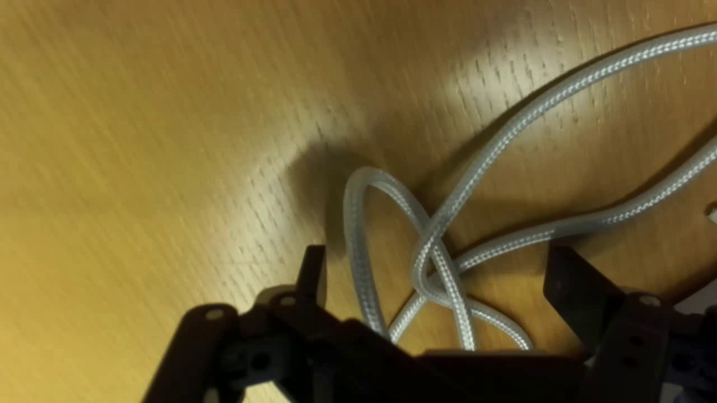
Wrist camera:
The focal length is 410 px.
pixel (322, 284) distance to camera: 13.9 centimeters
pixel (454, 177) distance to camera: 16.2 centimeters
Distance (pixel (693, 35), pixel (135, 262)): 23.3 centimeters
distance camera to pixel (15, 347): 20.5 centimeters
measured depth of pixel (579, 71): 14.4 centimeters
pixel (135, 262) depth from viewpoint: 18.4 centimeters
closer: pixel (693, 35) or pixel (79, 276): pixel (693, 35)
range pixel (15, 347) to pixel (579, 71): 28.2 centimeters
